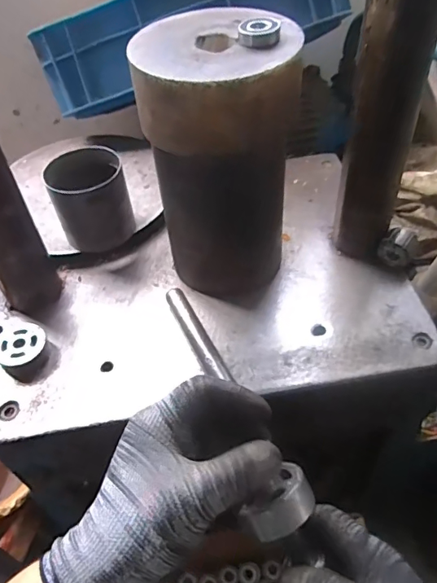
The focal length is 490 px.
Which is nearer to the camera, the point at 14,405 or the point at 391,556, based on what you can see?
the point at 391,556

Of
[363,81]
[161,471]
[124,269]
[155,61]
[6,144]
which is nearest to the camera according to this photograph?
[161,471]

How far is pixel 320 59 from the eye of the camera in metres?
0.823

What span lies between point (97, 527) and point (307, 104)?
76.5cm

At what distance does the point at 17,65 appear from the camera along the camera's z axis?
92.9 cm

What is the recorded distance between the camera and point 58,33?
2.156 ft

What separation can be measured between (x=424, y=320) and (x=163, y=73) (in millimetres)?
354

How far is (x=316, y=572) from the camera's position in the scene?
0.993ft

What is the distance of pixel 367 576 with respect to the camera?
0.300m

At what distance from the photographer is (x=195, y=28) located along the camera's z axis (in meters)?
0.430

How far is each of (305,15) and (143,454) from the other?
1.961 ft

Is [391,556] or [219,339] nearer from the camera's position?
[391,556]

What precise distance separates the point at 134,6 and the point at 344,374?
0.542 meters

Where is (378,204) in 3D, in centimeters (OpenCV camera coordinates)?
(17.4, -9.5, 53.6)

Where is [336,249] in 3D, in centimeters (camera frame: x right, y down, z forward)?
(14.2, -5.0, 59.0)

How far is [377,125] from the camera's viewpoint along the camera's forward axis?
0.466m

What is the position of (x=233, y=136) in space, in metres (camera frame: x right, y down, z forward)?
(0.012, -0.131, 0.413)

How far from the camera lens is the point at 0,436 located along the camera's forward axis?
1.513 ft

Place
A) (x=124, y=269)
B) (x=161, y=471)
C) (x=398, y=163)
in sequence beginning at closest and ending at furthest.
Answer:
(x=161, y=471), (x=398, y=163), (x=124, y=269)

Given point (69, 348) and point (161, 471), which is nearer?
point (161, 471)

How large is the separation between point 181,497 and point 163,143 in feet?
0.956

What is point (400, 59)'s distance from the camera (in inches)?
16.54

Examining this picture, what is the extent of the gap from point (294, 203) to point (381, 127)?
0.197 metres
